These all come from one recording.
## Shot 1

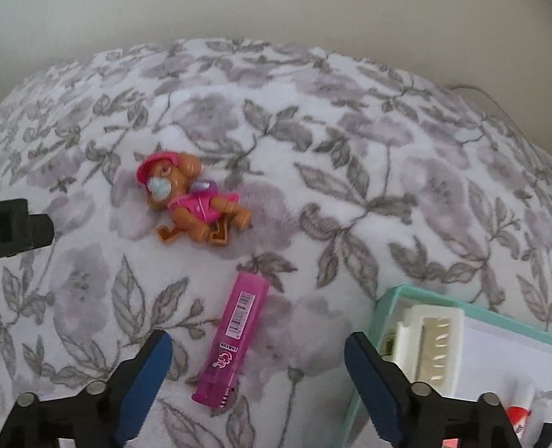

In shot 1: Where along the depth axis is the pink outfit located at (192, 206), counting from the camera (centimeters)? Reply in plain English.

The pink outfit located at (192, 206) sits 16.1 cm from the camera.

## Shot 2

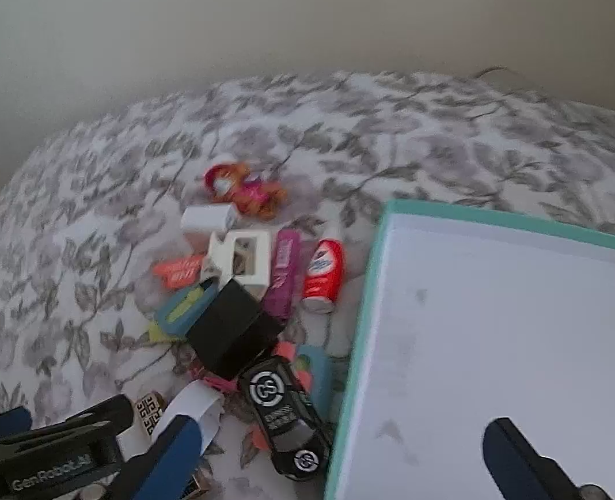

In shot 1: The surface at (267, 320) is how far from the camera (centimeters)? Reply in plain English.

The surface at (267, 320) sits 15.0 cm from the camera.

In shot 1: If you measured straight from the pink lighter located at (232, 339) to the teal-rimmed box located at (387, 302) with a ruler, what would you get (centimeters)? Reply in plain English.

A straight line from the pink lighter located at (232, 339) to the teal-rimmed box located at (387, 302) would be 8.6 cm long.

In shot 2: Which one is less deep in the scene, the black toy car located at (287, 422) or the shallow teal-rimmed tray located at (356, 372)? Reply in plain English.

Between the black toy car located at (287, 422) and the shallow teal-rimmed tray located at (356, 372), the lens is nearest to the black toy car.

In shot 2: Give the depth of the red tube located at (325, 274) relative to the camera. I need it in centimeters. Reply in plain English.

The red tube located at (325, 274) is at a depth of 24.6 cm.

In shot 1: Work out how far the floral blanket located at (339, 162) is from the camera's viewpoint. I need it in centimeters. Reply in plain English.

As far as I can tell, the floral blanket located at (339, 162) is 20.6 cm from the camera.

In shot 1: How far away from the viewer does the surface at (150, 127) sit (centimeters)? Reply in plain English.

The surface at (150, 127) has a depth from the camera of 22.0 cm.

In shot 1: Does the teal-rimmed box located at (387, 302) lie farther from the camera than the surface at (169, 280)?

no

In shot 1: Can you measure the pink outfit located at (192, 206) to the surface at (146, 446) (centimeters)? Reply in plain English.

Taking depth into account, the pink outfit located at (192, 206) and the surface at (146, 446) are 15.6 cm apart.

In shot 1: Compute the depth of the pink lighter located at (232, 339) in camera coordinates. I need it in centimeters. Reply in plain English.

The range from the camera to the pink lighter located at (232, 339) is 13.5 cm.

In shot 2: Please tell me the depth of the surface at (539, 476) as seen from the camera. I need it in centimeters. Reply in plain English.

From where the picture was taken, the surface at (539, 476) is about 5.7 cm away.

